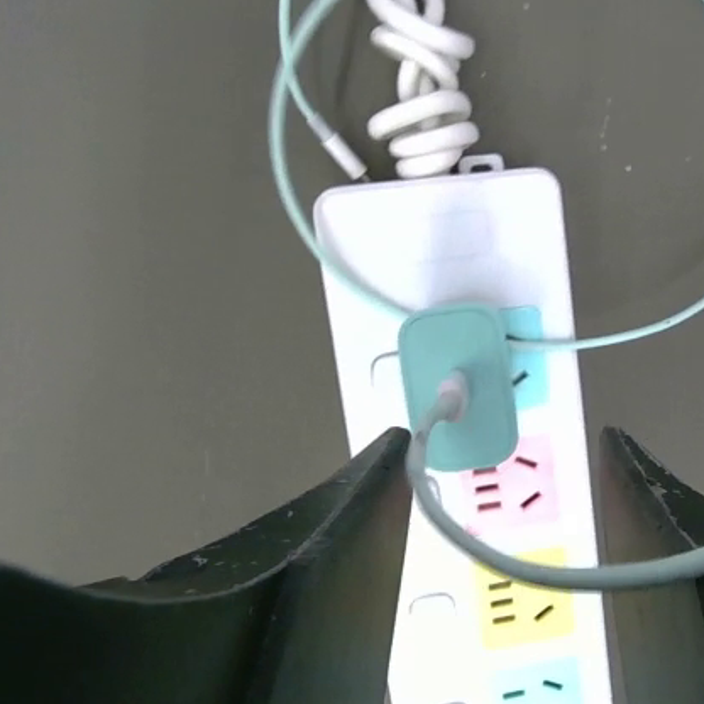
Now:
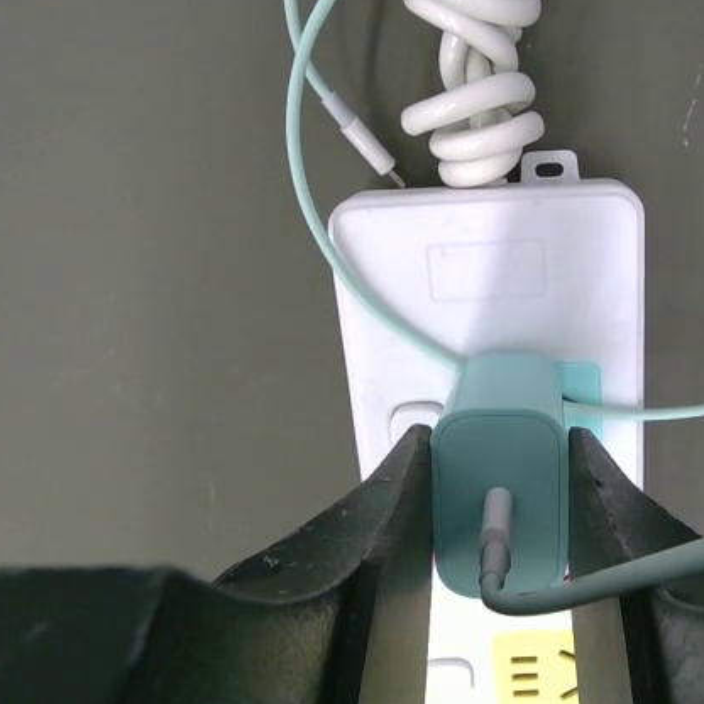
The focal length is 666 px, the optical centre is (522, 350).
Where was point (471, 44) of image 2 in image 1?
[422, 67]
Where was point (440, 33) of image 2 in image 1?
[398, 63]
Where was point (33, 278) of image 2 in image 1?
[24, 275]
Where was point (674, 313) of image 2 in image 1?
[590, 286]
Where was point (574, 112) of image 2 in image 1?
[500, 127]
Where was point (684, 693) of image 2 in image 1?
on the gripper
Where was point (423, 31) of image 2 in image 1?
[379, 66]
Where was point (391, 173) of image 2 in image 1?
[363, 176]
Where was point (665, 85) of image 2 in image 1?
[568, 106]
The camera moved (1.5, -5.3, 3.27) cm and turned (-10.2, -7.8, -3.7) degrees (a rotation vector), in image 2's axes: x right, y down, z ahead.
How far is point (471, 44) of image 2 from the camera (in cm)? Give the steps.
In image 1: (422, 67)
Lens distortion: small
With the camera's turn undone = (422, 67) rotated by (10.2, 7.8, 3.7) degrees = (532, -86)
Shift in y = -86 - 44 = -130 px
Pixels from centre = -86 - 350 = -436 px
Depth = (focal length · move down - pixels from centre · move ahead) / shift = (666 · (-5.3) - (-436) · 3.27) / (-130) = (-3529.8 - (-1425.72)) / (-130) = -2104.08 / (-130) = 16.2 cm
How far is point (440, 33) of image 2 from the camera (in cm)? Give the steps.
In image 1: (398, 63)
Lens distortion: small
With the camera's turn undone = (398, 63) rotated by (10.2, 7.8, 3.7) degrees = (507, -91)
Shift in y = -91 - 33 = -124 px
Pixels from centre = -91 - 350 = -441 px
Depth = (focal length · move down - pixels from centre · move ahead) / shift = (666 · (-5.3) - (-441) · 3.27) / (-124) = (-3529.8 - (-1442.07)) / (-124) = -2087.73 / (-124) = 16.8 cm
